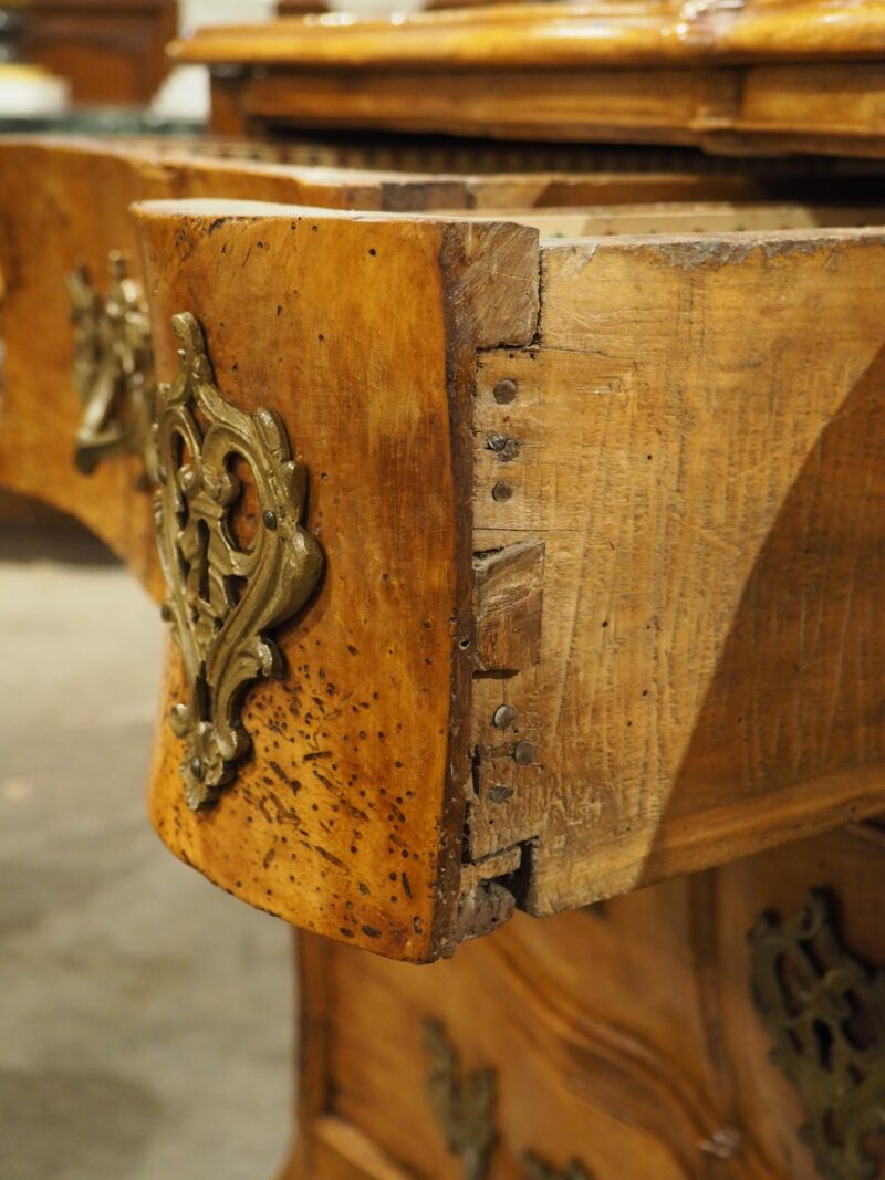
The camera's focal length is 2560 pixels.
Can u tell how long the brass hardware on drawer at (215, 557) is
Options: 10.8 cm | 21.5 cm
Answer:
10.8 cm
